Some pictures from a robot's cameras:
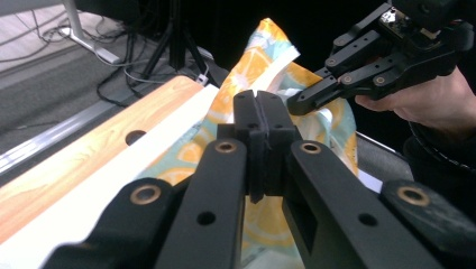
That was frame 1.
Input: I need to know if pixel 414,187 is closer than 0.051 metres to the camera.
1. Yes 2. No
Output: 2
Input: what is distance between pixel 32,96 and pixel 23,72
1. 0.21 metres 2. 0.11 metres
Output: 1
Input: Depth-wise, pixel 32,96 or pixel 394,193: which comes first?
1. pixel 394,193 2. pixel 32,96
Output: 1
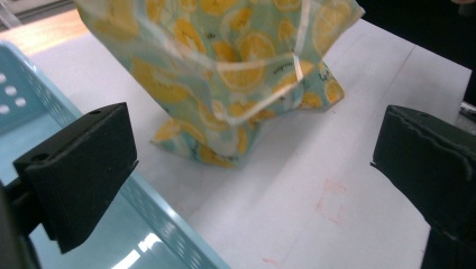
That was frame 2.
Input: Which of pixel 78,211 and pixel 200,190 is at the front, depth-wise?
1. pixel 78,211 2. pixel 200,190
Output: 1
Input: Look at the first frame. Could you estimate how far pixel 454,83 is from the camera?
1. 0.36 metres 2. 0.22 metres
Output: 2
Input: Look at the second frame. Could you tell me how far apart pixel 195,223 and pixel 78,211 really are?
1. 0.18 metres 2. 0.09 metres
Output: 1
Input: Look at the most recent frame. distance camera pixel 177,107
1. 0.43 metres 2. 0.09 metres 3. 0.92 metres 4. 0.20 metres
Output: 4
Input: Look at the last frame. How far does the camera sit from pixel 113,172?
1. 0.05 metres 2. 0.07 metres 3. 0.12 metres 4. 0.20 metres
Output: 2
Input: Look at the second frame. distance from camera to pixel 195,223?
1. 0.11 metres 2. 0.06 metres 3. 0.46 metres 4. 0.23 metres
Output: 4
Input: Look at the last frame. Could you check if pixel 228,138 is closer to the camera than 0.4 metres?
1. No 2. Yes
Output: 2
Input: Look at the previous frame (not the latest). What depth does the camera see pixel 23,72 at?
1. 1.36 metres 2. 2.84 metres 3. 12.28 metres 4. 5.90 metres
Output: 1
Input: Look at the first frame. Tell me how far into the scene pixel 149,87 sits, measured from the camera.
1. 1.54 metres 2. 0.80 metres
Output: 1
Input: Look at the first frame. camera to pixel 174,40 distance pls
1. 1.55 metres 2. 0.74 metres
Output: 1
